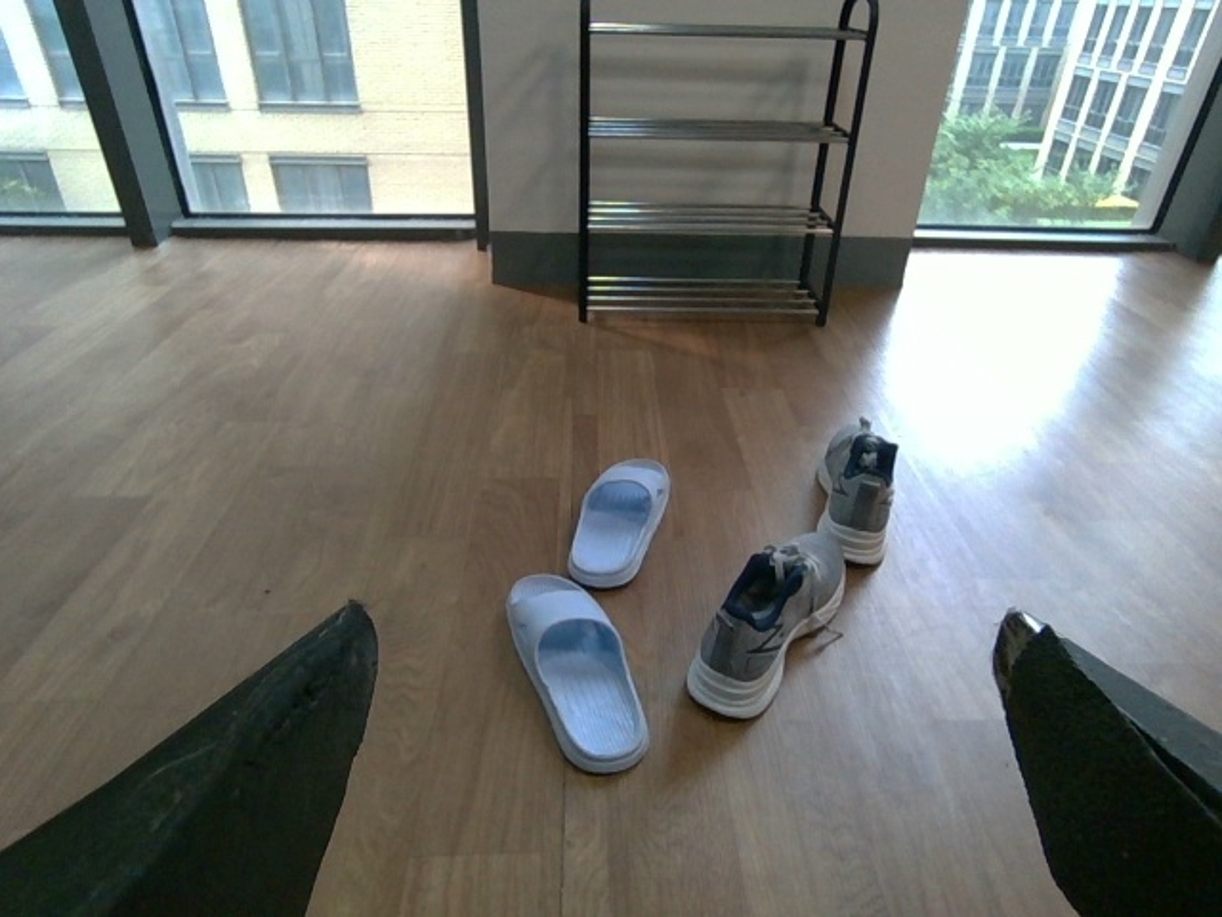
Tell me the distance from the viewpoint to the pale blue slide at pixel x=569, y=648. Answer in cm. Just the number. 74.9
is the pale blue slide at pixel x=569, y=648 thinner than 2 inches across no
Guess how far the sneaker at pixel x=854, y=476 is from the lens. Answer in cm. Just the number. 88.4
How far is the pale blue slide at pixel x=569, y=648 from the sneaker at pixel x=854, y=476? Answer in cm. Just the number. 38.7
